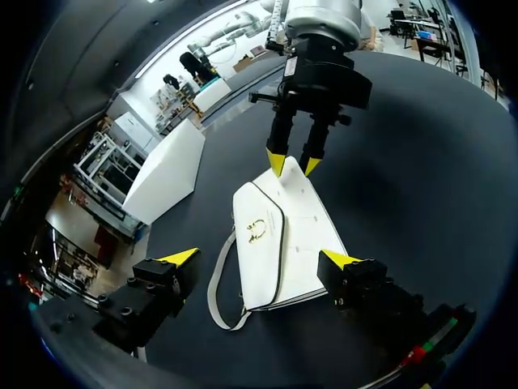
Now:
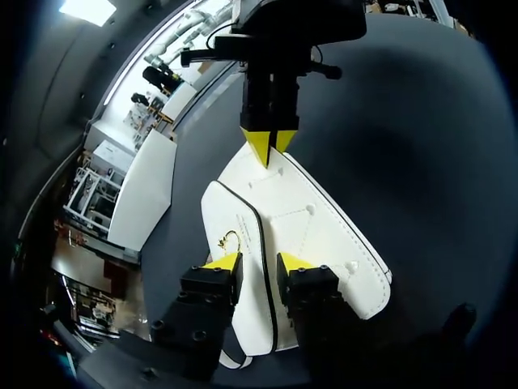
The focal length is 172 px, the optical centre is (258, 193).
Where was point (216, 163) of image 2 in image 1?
[245, 168]
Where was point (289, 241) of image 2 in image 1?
[299, 235]
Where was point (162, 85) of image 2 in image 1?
[196, 73]
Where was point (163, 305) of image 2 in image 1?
hidden
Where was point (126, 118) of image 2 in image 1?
[154, 96]
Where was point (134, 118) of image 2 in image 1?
[162, 98]
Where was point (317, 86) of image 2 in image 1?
[341, 125]
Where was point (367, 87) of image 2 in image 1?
[379, 137]
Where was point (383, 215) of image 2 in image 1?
[361, 235]
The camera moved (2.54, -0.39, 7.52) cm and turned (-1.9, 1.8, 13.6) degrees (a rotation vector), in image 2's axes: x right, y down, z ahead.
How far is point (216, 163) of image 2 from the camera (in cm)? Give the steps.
Match in image 1: (245, 168)
Lens distortion: small
Corrected for the turn = (245, 168) rotated by (1.9, -1.8, -13.6) degrees = (233, 167)
Disparity in x = 233 - 216 = 17 px
Pixels from centre = 233 - 258 = -25 px
Depth = (focal length · move right - pixels from centre · move ahead) / disparity = (172 · 2.54 - (-25) · 7.52) / 17 = (436.88 - (-188)) / 17 = 624.88 / 17 = 36.8 cm
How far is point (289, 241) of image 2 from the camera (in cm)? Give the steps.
Match in image 1: (299, 235)
Lens distortion: small
Corrected for the turn = (299, 235) rotated by (1.9, -1.8, -13.6) degrees = (301, 219)
Disparity in y = 219 - 241 = -22 px
Pixels from centre = 219 - 193 = 26 px
Depth = (focal length · move down - pixels from centre · move ahead) / disparity = (172 · (-0.39) - 26 · 7.52) / (-22) = (-67.08 - 195.52) / (-22) = -262.6 / (-22) = 11.9 cm
